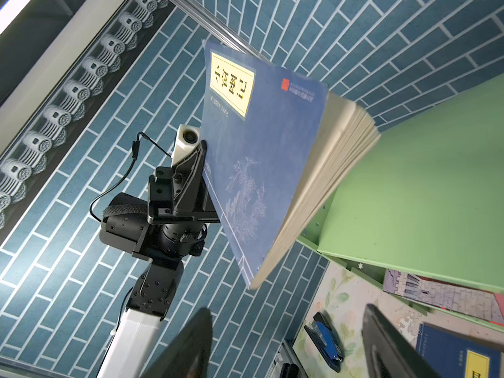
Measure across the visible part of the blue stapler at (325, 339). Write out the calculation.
True span: about 12.3 cm
Endpoints: (313, 320), (340, 362)
Span in pixels = sqrt((340 - 313)^2 + (362 - 320)^2) = 50 px
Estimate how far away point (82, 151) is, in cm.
60.0
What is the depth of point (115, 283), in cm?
62.1
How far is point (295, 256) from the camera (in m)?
0.79
